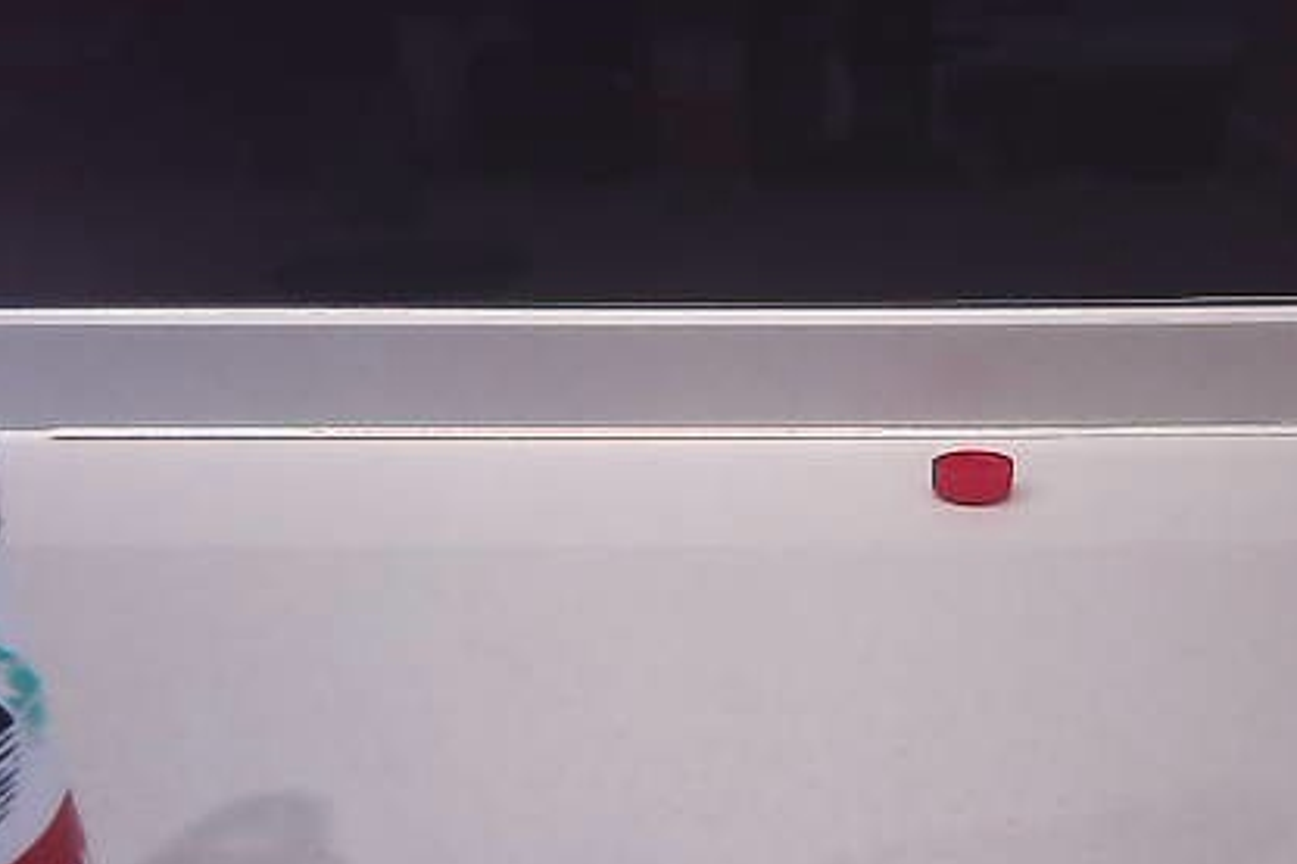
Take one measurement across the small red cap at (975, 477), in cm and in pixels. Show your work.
True span ~ 3.3 cm
Edges: (933, 477), (1014, 477)
Span in the image = 1014 - 933 = 81 px
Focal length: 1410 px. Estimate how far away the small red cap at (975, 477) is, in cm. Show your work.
Distance from the camera = focal length * true span / span in the image = 1410 * 3.3 / 81 = 57.4 cm
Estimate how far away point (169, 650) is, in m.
0.45
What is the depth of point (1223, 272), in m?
0.66
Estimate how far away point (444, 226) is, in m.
0.65
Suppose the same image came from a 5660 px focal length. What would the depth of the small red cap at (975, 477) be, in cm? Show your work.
Distance from the camera = focal length * true span / span in the image = 5660 * 3.3 / 81 = 230.6 cm
